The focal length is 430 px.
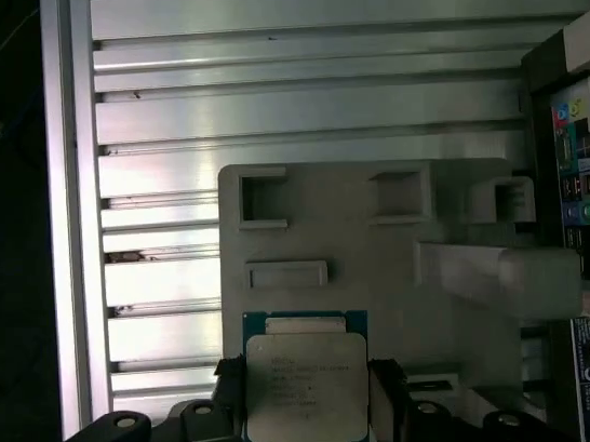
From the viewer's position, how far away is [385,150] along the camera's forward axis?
319 mm

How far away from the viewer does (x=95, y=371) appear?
0.999 feet

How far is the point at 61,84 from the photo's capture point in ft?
1.002

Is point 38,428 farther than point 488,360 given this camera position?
Yes

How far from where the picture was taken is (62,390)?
0.990 ft

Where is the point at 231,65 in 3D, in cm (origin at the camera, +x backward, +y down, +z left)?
(-31.5, -11.6, 4.7)

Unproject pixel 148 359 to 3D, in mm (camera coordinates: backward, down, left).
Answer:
(-308, 100, 107)

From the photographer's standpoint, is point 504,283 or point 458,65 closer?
point 504,283

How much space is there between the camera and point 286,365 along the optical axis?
145 mm

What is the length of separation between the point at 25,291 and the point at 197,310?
99.9 centimetres

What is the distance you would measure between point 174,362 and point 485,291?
0.216 meters

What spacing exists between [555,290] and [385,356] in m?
0.157

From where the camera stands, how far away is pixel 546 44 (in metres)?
0.288

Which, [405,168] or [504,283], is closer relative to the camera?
[504,283]

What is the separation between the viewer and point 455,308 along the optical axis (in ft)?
1.036

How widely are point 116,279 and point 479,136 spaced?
11.41 inches

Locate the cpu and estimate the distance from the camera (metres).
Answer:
(306,385), 0.145 metres

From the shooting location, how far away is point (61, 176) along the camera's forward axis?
0.999ft
